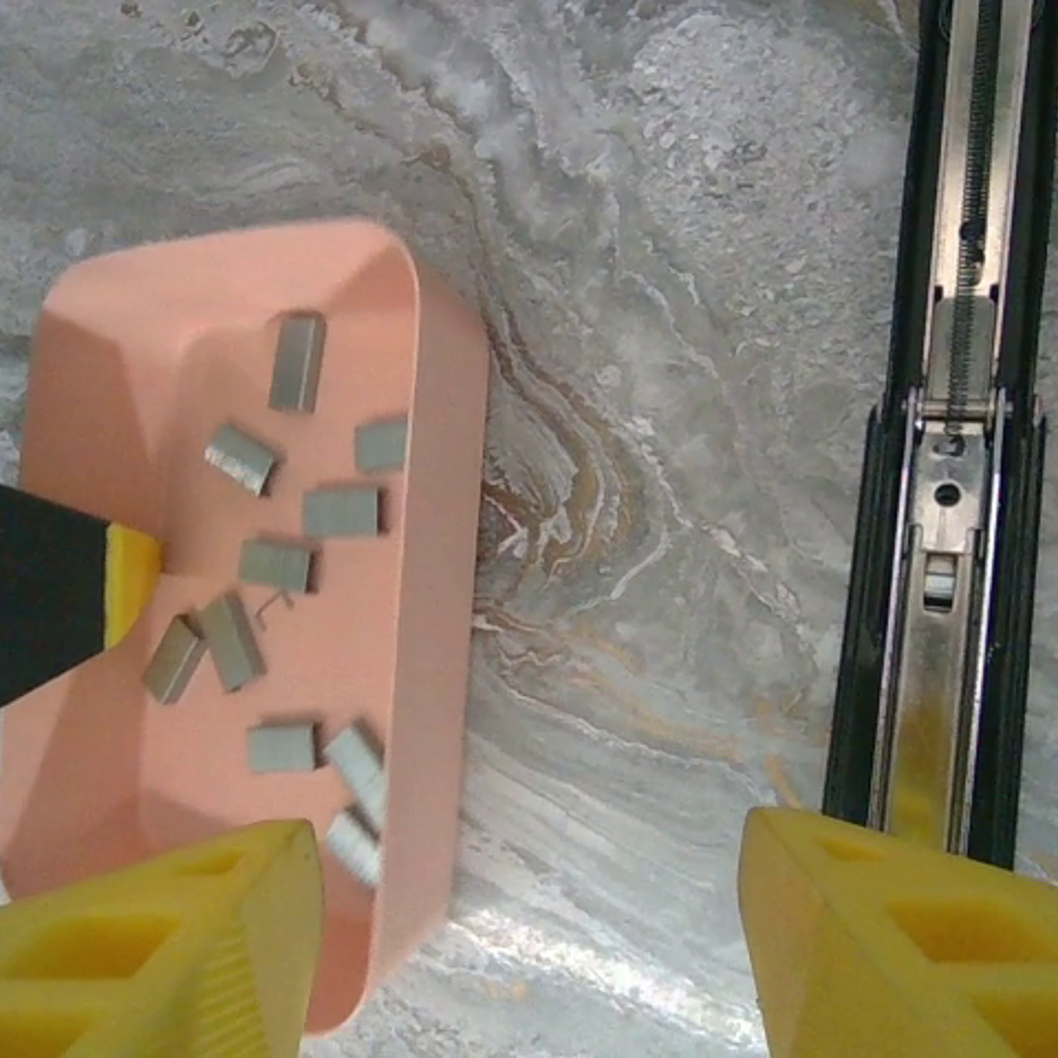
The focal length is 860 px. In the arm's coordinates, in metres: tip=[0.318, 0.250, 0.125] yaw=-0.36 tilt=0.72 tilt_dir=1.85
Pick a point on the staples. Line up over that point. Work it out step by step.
Staples: at (342, 512)
Spot straight below the gripper: (759, 739)
Offset right in the picture ≈ -0.107 m
Offset up in the picture ≈ 0.058 m
Picture right, in the arm's axes = (cos(yaw), sin(yaw)) = (cos(-0.36), sin(-0.36)) = (0.936, -0.352)
Picture up, in the arm's axes = (-sin(yaw), cos(yaw)) = (0.352, 0.936)
Move = offset right × picture right + offset up × picture up = -0.107 × (0.936, -0.352) + 0.058 × (0.352, 0.936) = (-0.080, 0.092) m
New position = tip + move = (0.318, 0.250) + (-0.080, 0.092) = (0.238, 0.342) m
Distance to move = √((-0.080)² + 0.092²) = 0.122 m
Lined up to begin with (within 0.02 m)? 0.122 ≥ 0.02, so no
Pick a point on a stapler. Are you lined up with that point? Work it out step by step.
Stapler: at (948, 441)
Spot straight below the gripper: (759, 739)
Offset right in the picture ≈ 0.042 m
Offset up in the picture ≈ 0.055 m
Picture right, in the arm's axes = (cos(yaw), sin(yaw)) = (cos(-0.36), sin(-0.36)) = (0.936, -0.352)
Picture up, in the arm's axes = (-sin(yaw), cos(yaw)) = (0.352, 0.936)
Move = offset right × picture right + offset up × picture up = 0.042 × (0.936, -0.352) + 0.055 × (0.352, 0.936) = (0.059, 0.037) m
New position = tip + move = (0.318, 0.250) + (0.059, 0.037) = (0.377, 0.287) m
Distance to move = √(0.059² + 0.037²) = 0.070 m
Lined up (within 0.02 m)? 0.070 ≥ 0.02, so no
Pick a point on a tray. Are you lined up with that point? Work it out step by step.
Tray: at (100, 353)
Spot straight below the gripper: (759, 739)
Offset right in the picture ≈ -0.177 m
Offset up in the picture ≈ 0.107 m
Picture right, in the arm's axes = (cos(yaw), sin(yaw)) = (cos(-0.36), sin(-0.36)) = (0.936, -0.352)
Picture up, in the arm's axes = (-sin(yaw), cos(yaw)) = (0.352, 0.936)
Move = offset right × picture right + offset up × picture up = -0.177 × (0.936, -0.352) + 0.107 × (0.352, 0.936) = (-0.128, 0.162) m
New position = tip + move = (0.318, 0.250) + (-0.128, 0.162) = (0.190, 0.412) m
Distance to move = √((-0.128)² + 0.162²) = 0.206 m
Lined up (within 0.02 m)? 0.206 ≥ 0.02, so no
